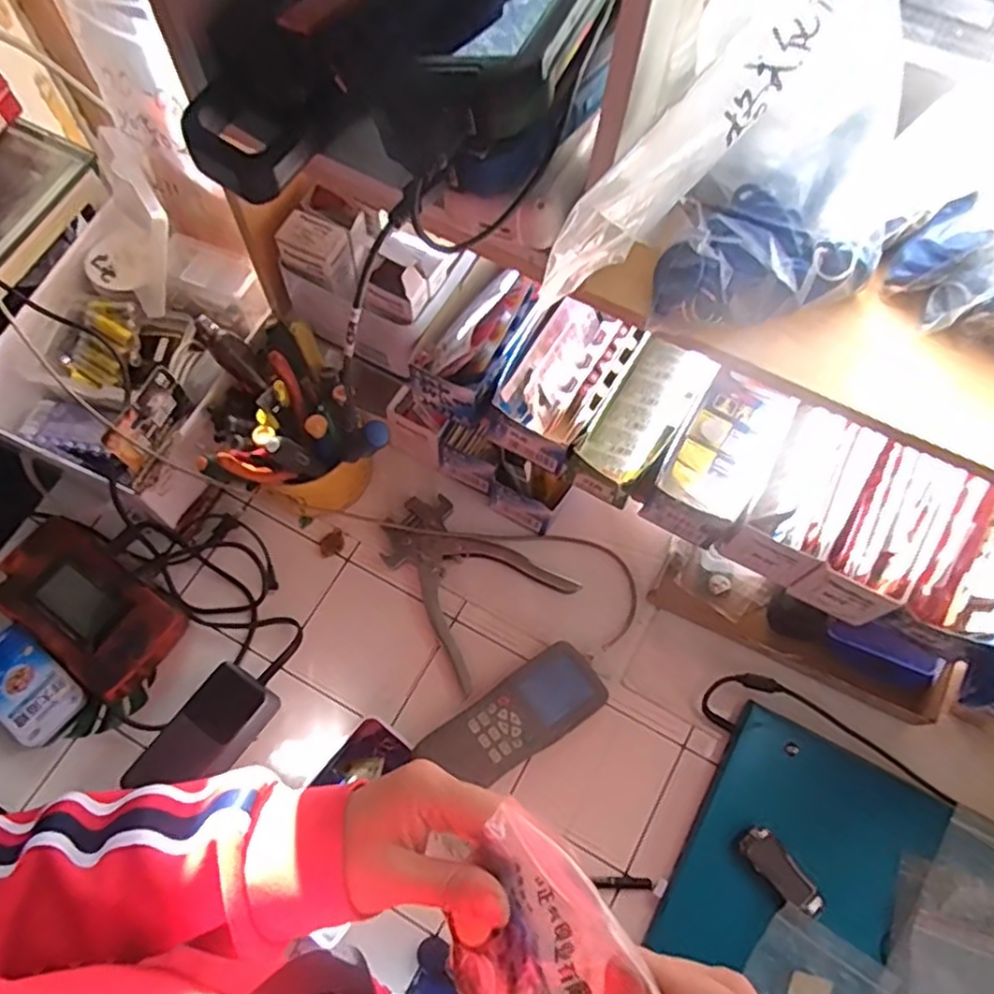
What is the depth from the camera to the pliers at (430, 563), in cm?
64.6
